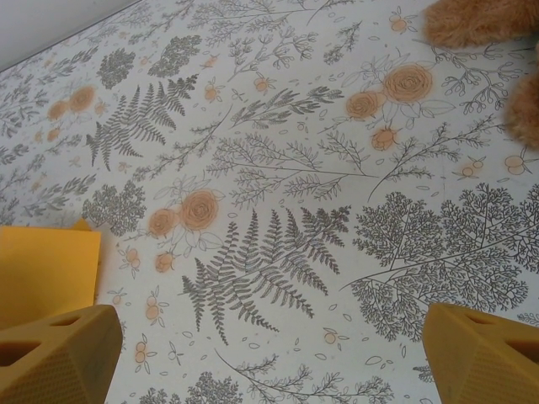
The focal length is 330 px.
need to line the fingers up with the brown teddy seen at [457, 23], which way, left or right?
right

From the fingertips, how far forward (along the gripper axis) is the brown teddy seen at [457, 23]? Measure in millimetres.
223 mm

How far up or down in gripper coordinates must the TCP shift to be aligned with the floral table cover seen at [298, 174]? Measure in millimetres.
down by 35 mm

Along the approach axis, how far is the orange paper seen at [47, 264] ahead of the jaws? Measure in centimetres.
18.3 cm

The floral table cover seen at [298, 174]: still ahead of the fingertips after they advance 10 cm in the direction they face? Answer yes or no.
yes

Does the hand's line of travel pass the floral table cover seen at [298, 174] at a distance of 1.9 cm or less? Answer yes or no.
no

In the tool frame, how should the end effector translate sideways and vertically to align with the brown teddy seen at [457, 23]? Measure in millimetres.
right by 146 mm, up by 83 mm

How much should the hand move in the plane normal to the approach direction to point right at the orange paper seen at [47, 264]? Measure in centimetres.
left by 21.1 cm, down by 11.9 cm

